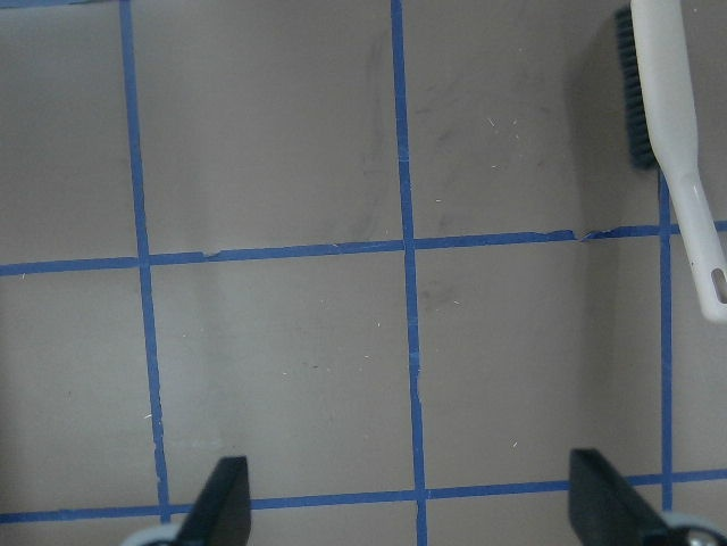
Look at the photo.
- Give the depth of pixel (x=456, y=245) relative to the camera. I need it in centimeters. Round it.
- Pixel (x=456, y=245) sits 49 centimeters from the camera.
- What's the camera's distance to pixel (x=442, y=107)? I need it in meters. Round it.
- The distance from the camera to pixel (x=442, y=107) is 0.48 meters.
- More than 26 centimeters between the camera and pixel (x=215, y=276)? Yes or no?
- yes
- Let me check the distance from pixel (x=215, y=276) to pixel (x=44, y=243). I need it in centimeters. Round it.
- Measured point to point, pixel (x=215, y=276) and pixel (x=44, y=243) are 16 centimeters apart.
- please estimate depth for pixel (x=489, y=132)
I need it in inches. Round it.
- The depth of pixel (x=489, y=132) is 19 inches.
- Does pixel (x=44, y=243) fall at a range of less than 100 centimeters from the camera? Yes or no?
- yes
